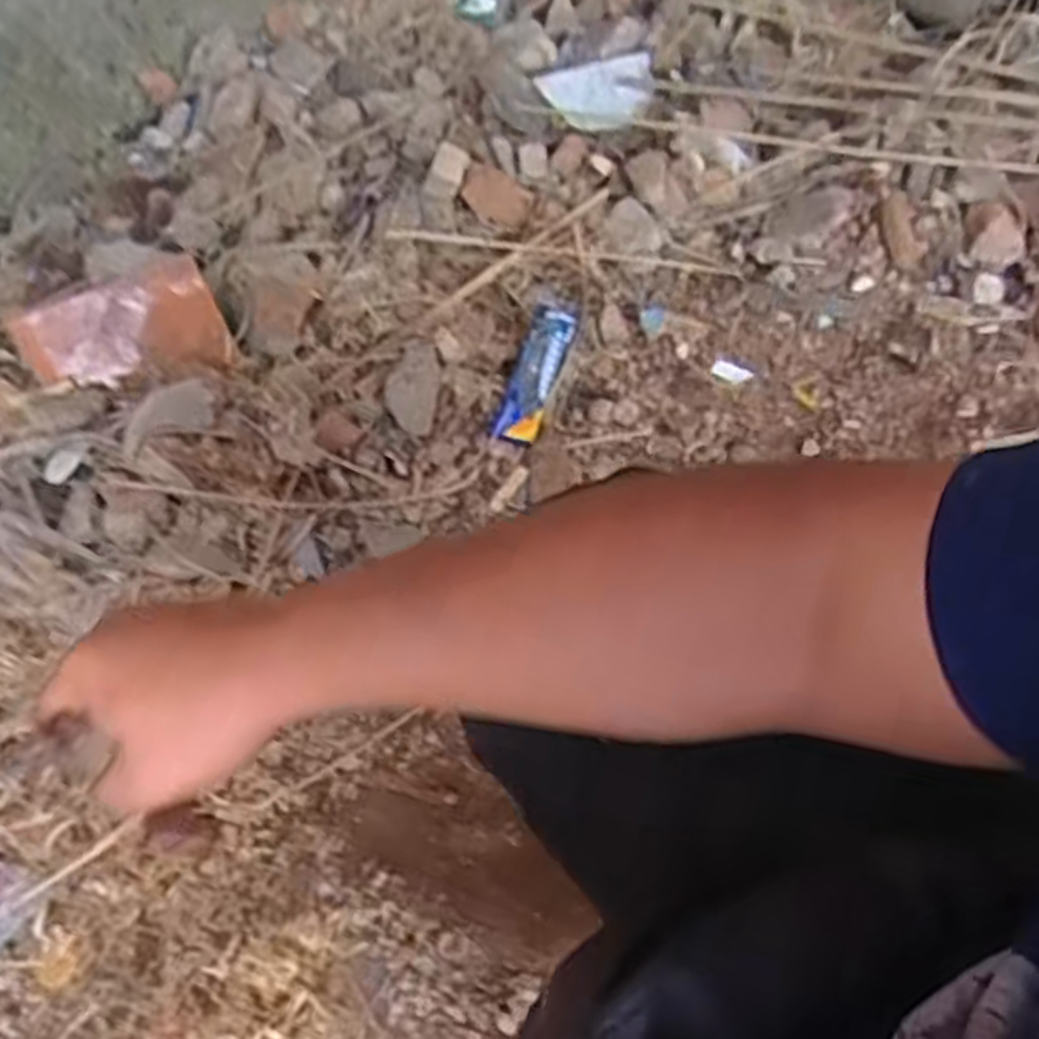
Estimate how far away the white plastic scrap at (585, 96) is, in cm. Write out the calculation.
Opposite edges: (533, 84), (650, 58)
Real size ≈ 16.3 cm
Apparent size = √((650 - 533)² + (84 - 58)²) = 120 px
Focal length ≈ 1000 px
Depth = focal length · real size / apparent size = 1000 · 16.3 / 120 = 135.8 cm
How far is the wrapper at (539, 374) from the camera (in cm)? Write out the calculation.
Opposite edges: (561, 305), (510, 442)
Real size ≈ 15.8 cm
Apparent size = √((561 - 510)² + (442 - 305)²) = 146 px
Depth = focal length · real size / apparent size = 1000 · 15.8 / 146 = 108.2 cm
